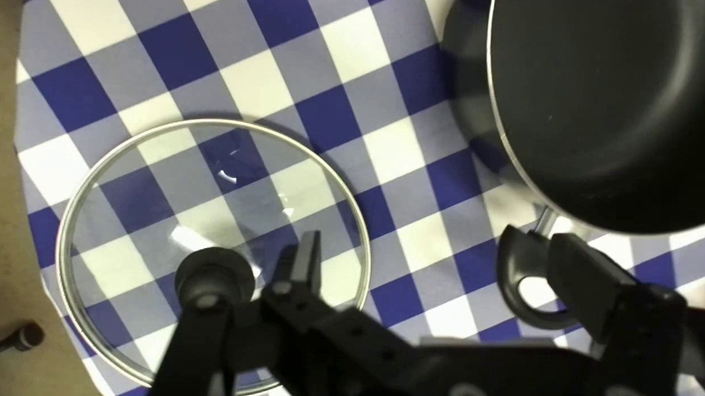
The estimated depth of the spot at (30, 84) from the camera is 301 millimetres.
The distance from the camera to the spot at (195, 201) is 336 millimetres.
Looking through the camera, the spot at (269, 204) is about 343 millimetres away.
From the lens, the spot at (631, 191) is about 330 millimetres away.
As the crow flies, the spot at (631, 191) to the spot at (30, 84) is 463 millimetres.
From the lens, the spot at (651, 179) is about 332 millimetres away.
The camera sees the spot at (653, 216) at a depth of 288 millimetres.
